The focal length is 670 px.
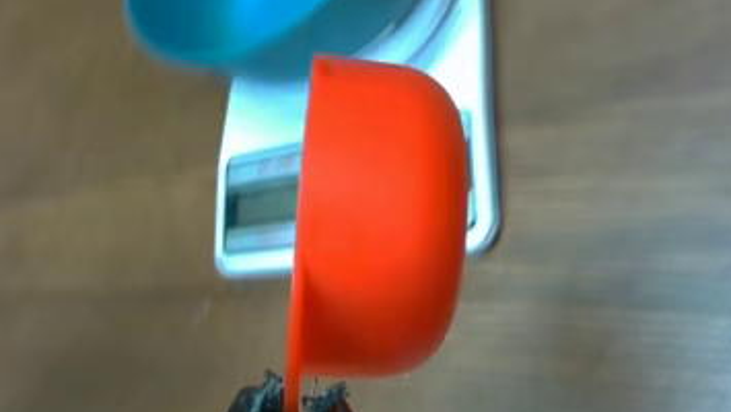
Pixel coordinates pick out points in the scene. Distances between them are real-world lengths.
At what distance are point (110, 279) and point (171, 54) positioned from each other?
0.598ft

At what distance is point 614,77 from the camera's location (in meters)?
0.302

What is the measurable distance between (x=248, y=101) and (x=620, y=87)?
19.2 cm

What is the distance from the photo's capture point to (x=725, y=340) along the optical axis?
25.0 centimetres

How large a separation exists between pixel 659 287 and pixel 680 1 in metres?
0.127

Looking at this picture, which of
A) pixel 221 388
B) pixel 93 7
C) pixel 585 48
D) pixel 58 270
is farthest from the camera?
pixel 93 7

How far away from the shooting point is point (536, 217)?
0.298 meters

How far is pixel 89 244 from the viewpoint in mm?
440

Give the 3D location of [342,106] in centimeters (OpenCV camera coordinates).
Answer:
(-0.4, -1.6, 10.7)

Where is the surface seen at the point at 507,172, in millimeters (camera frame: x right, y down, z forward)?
(64, -16, 311)

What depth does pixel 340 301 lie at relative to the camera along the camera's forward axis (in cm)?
10.0

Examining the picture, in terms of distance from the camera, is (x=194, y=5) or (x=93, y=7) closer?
(x=194, y=5)

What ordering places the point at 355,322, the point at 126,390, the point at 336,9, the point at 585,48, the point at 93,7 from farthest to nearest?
the point at 93,7
the point at 126,390
the point at 585,48
the point at 336,9
the point at 355,322

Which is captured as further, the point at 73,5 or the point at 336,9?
the point at 73,5

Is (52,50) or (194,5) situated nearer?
(194,5)

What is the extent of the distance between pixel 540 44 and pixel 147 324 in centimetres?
26.6

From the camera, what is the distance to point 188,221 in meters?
0.400

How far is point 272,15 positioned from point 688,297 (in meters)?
0.248

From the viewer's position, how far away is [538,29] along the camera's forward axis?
0.328 metres

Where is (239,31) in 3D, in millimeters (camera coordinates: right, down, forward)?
(-72, -99, 373)

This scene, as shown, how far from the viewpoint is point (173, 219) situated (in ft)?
1.335

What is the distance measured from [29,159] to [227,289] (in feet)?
0.832

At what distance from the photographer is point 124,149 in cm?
45.5
